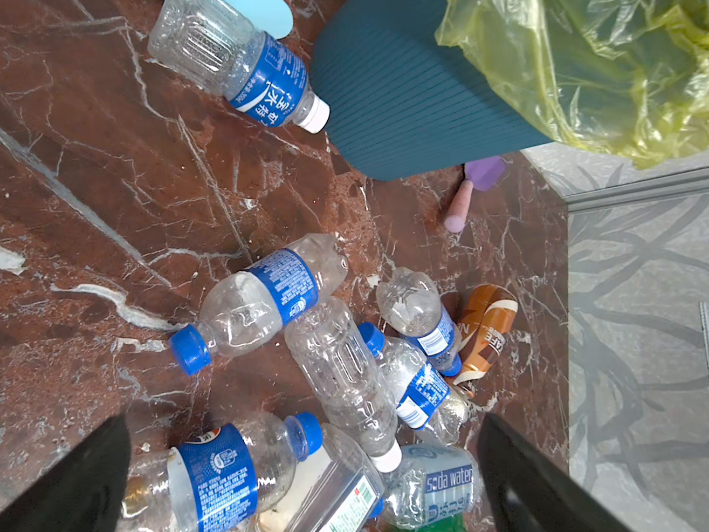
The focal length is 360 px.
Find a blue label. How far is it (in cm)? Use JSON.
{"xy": [267, 100], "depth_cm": 30.5}
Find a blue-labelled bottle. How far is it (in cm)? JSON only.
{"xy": [206, 41], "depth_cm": 27.2}
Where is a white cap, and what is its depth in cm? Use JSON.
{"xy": [317, 115], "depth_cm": 34.4}
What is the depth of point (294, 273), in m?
0.292
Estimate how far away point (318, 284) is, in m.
0.303
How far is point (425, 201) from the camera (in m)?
0.501
